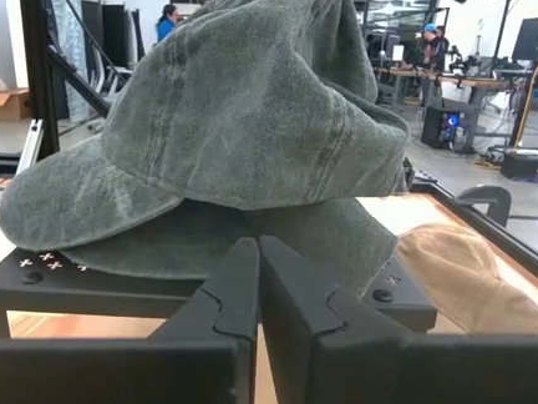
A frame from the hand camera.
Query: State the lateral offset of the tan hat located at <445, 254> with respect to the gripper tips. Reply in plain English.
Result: Around 8.2 inches right.
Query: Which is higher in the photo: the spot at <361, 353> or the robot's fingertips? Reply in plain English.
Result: The robot's fingertips are higher in the photo.
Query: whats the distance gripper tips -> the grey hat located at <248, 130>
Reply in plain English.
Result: The grey hat located at <248, 130> is 2.5 inches away.
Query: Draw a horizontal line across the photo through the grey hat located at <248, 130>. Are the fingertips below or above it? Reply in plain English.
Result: The fingertips appear below the grey hat located at <248, 130> in the photo.
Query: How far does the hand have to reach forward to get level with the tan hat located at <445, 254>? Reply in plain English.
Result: 9.8 inches in the pointing direction.
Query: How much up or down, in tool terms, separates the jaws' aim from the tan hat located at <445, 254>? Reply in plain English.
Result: The tan hat located at <445, 254> is 5.8 inches down.
